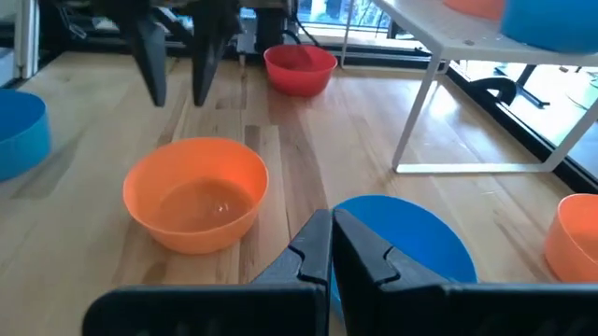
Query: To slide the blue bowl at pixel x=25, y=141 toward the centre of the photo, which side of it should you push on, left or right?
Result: left
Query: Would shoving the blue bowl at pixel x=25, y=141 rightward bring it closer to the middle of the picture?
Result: yes
